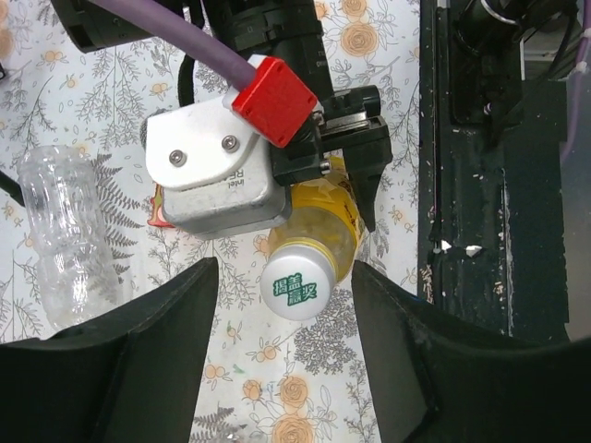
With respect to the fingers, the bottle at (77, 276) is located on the left.
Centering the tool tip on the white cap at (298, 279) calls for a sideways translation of 0.005 m to the right.
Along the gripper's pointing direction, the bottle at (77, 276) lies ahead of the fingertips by 0.083 m.
